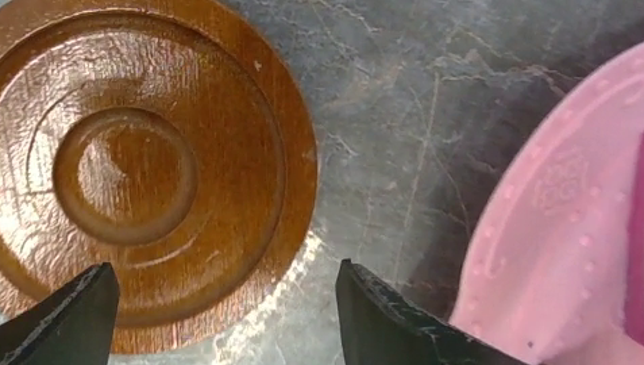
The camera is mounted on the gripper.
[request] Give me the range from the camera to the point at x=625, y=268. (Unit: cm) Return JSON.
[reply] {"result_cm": 20.7}
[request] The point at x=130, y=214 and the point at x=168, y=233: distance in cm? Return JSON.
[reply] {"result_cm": 1.2}
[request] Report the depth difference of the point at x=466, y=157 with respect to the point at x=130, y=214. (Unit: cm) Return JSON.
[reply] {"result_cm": 2.6}
